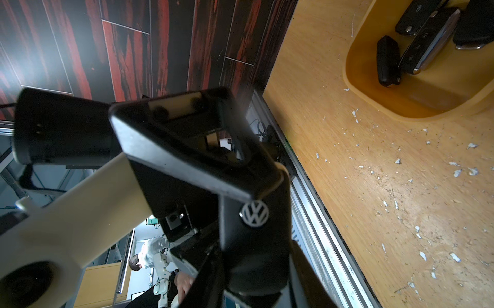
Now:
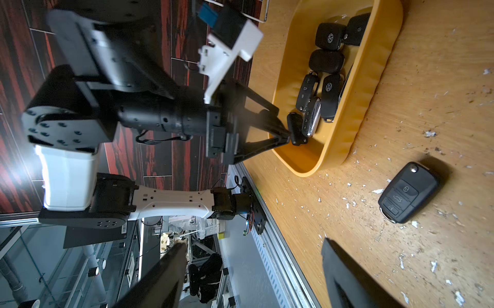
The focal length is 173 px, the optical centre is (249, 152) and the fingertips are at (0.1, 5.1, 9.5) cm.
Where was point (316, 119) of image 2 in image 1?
[435, 46]
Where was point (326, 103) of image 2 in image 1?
[473, 17]
